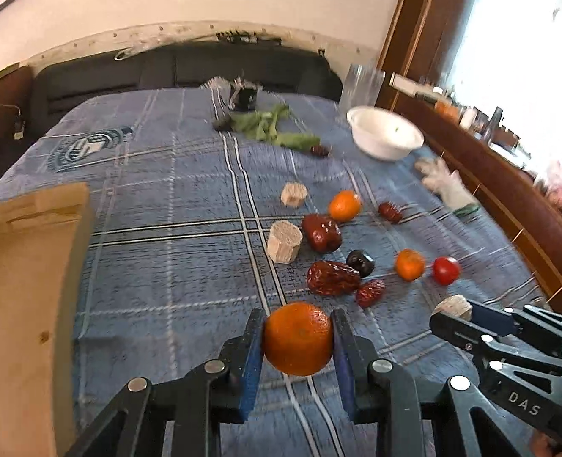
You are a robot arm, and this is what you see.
From the lens, the point at x=415, y=265 is about 21.9 centimetres away.
The estimated depth of the blue checked cloth located at x=164, y=234 from the camera is 22.1 centimetres.
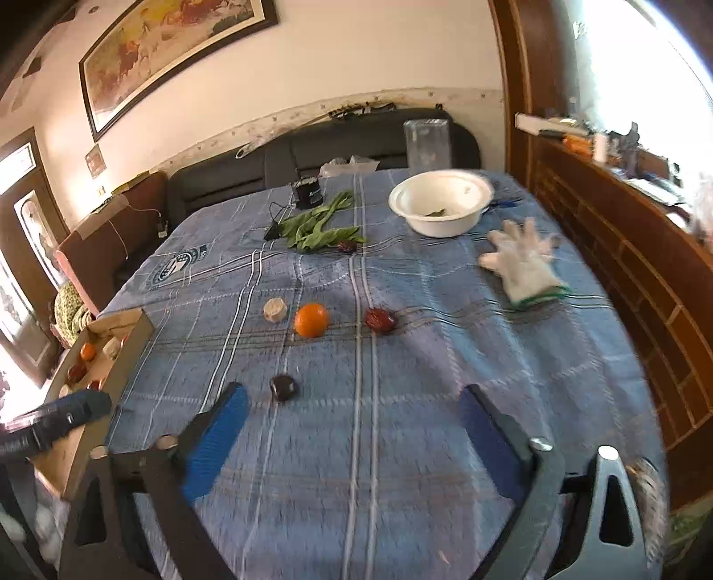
From the lens, the chunk located at x=274, y=309 is about 29.7 centimetres away.
The estimated depth of the white glove located at x=524, y=261 from the camera is 26.4 centimetres.
